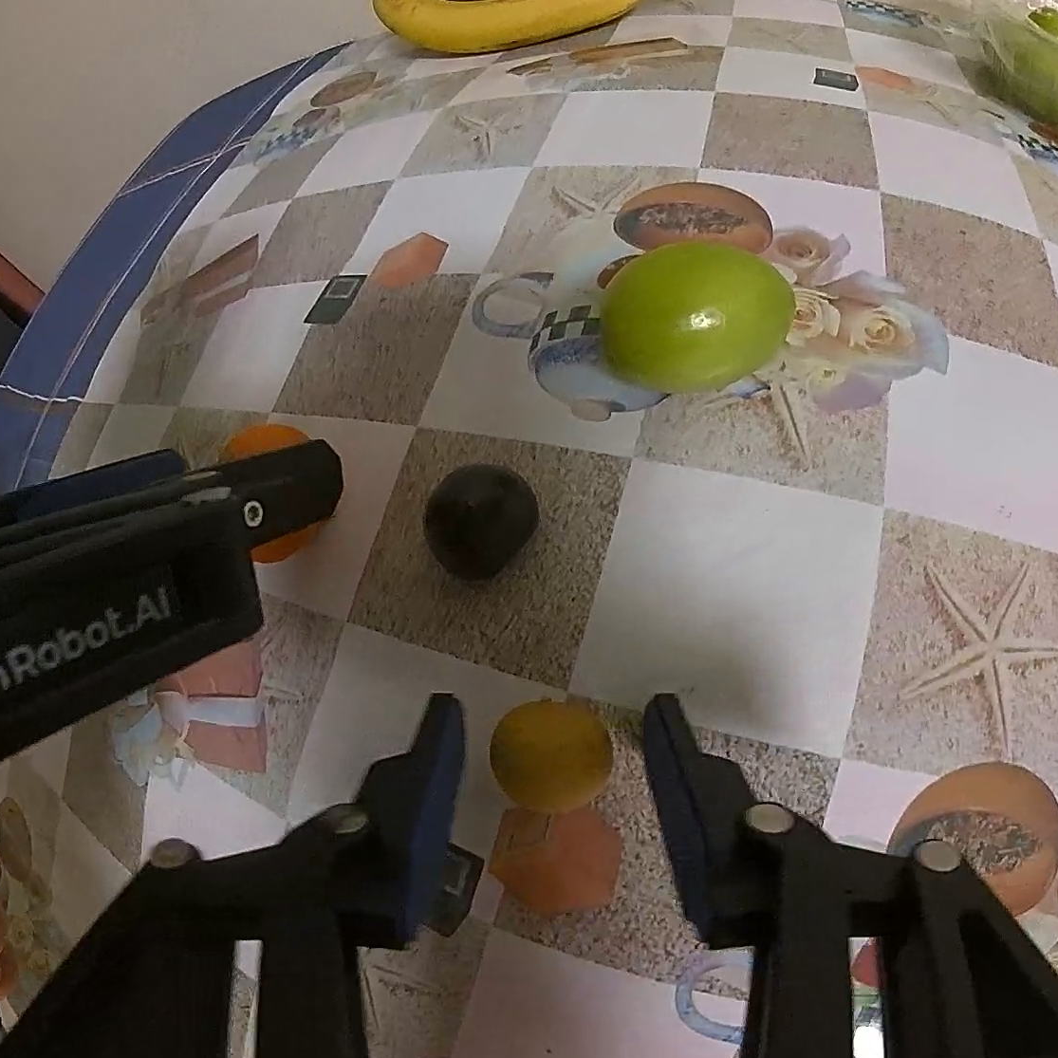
<question>If x-coordinates increased from the right edge toward the left edge, would the green fruit located at column 695, row 318 have a lower x-coordinate than the dark fruit located at column 484, row 510?</question>
<answer>yes</answer>
<question>From the camera's view, which side of the dark fruit located at column 484, row 510 should I push, right or left, to slide it toward the green fruit located at column 695, row 318?</question>
<answer>left</answer>
